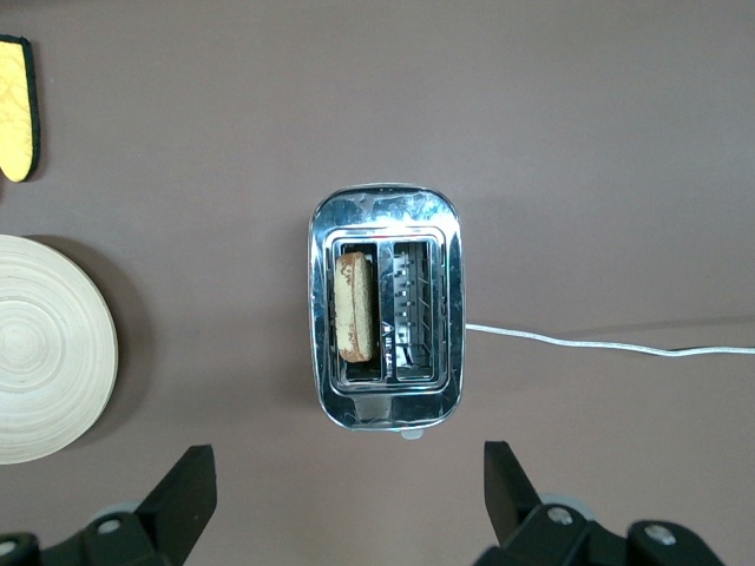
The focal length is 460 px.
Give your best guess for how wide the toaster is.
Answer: roughly 15.5cm
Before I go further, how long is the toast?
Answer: roughly 10.9cm
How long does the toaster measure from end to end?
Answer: roughly 24.8cm
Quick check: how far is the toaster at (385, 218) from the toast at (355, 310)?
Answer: roughly 9.4cm
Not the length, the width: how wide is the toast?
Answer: roughly 3.7cm
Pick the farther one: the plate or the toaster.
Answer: the plate
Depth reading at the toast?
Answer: roughly 44.6cm
